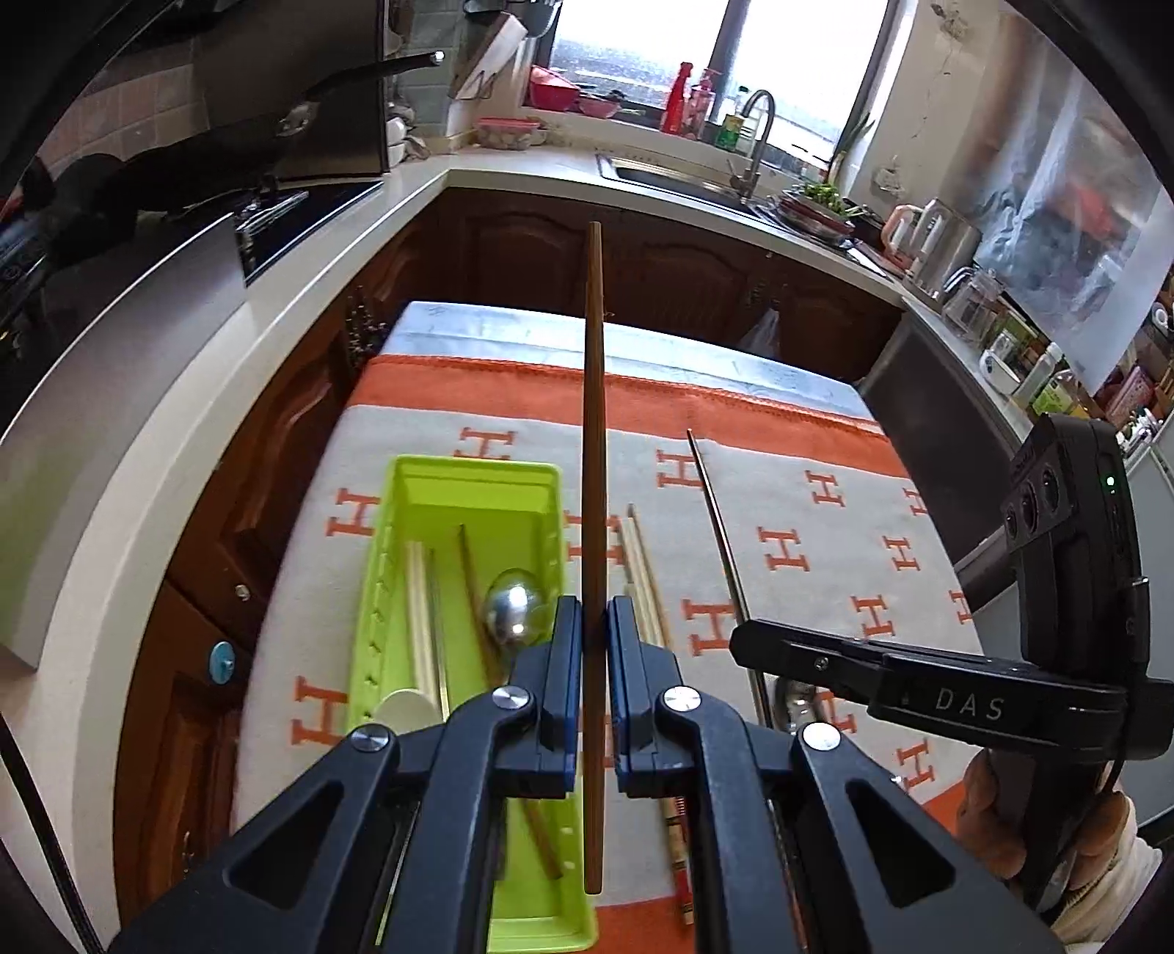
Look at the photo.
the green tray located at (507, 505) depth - 329 mm
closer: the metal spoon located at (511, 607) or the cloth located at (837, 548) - the metal spoon
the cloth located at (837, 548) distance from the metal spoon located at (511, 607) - 310 mm
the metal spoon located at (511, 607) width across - 35 mm
